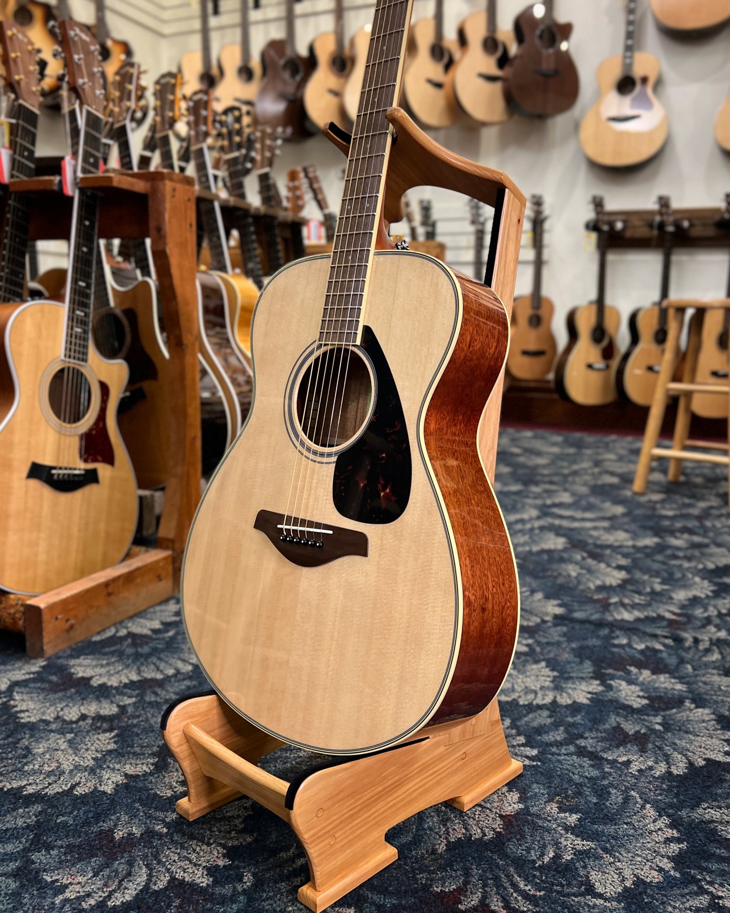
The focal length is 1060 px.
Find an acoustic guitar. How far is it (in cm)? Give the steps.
Location: (649, 324)
Edge pixels: (634, 401), (669, 198)
Size in pixels = √((669 − 634)² + (401 − 198)²) = 206 px
Actual size ≈ 82.8 cm
Distance from the camera = focal length × actual size ÷ size in pixels = 1060 × 82.8 ÷ 206 = 426.1 cm
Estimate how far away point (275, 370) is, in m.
1.411
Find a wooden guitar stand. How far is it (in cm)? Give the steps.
Location: (337, 787)
Edge pixels: (186, 779), (515, 776)
Size in pixels = √((515 − 186)² + (779 − 776)²) = 329 px
Actual size ≈ 41.4 cm
Distance from the camera = focal length × actual size ÷ size in pixels = 1060 × 41.4 ÷ 329 = 133.4 cm
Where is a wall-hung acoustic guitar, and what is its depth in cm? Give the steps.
Location: (591, 338)
Edge pixels: (584, 404), (602, 198)
Size in pixels = √((602 − 584)² + (404 − 198)²) = 207 px
Actual size ≈ 86.7 cm
Distance from the camera = focal length × actual size ÷ size in pixels = 1060 × 86.7 ÷ 207 = 444.0 cm
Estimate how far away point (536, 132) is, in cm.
479.9
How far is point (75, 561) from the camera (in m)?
2.025
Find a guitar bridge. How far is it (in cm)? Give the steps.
Location: (309, 539)
Edge pixels: (254, 527), (367, 551)
Size in pixels = √((367 − 254)² + (551 − 527)²) = 116 px
Actual size ≈ 14.2 cm
Distance from the camera = focal length × actual size ÷ size in pixels = 1060 × 14.2 ÷ 116 = 129.8 cm
